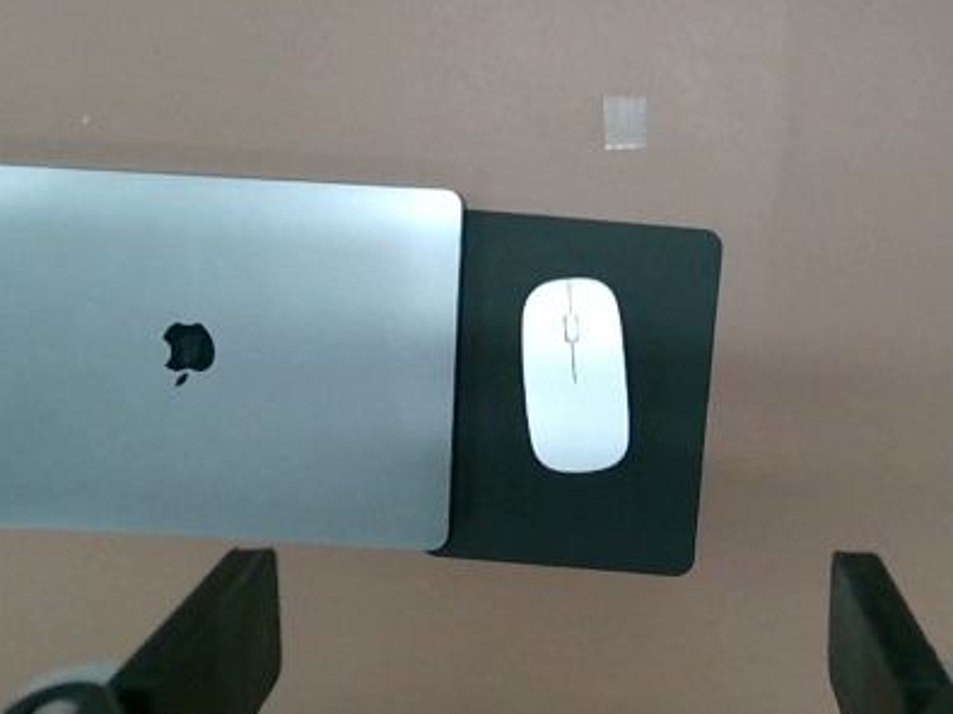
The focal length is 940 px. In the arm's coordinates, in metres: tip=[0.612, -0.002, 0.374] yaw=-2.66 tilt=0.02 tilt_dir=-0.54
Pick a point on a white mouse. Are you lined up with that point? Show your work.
White mouse: at (573, 331)
Going straight down, the gripper lands at: (606, 281)
Error right in the image ≈ -0.019 m
Error up in the image ≈ -0.025 m
Image right, in the arm's axes = (cos(yaw), sin(yaw)) = (cos(-2.66), sin(-2.66)) = (-0.886, -0.463)
Image up, in the arm's axes = (-sin(yaw), cos(yaw)) = (0.463, -0.886)
Move = error right * image right + error up * image up = -0.019 * (-0.886, -0.463) + (-0.025) * (0.463, -0.886) = (0.005, 0.031) m
Target = tip + move = (0.612, -0.002) + (0.005, 0.031) = (0.617, 0.029) m
Length of the move = sqrt(0.005^2 + 0.031^2) = 0.031 m
Lined up (within 0.02 m)? 0.031 >= 0.02, so no
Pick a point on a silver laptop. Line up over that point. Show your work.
Silver laptop: at (191, 355)
Going straight down, the gripper lands at: (606, 281)
Error right in the image ≈ -0.238 m
Error up in the image ≈ -0.037 m
Image right, in the arm's axes = (cos(yaw), sin(yaw)) = (cos(-2.66), sin(-2.66)) = (-0.886, -0.463)
Image up, in the arm's axes = (-sin(yaw), cos(yaw)) = (0.463, -0.886)
Move = error right * image right + error up * image up = -0.238 * (-0.886, -0.463) + (-0.037) * (0.463, -0.886) = (0.194, 0.143) m
Target = tip + move = (0.612, -0.002) + (0.194, 0.143) = (0.806, 0.141) m
Length of the move = sqrt(0.194^2 + 0.143^2) = 0.241 m
Lined up to begin with (within 0.02 m)? 0.241 >= 0.02, so no
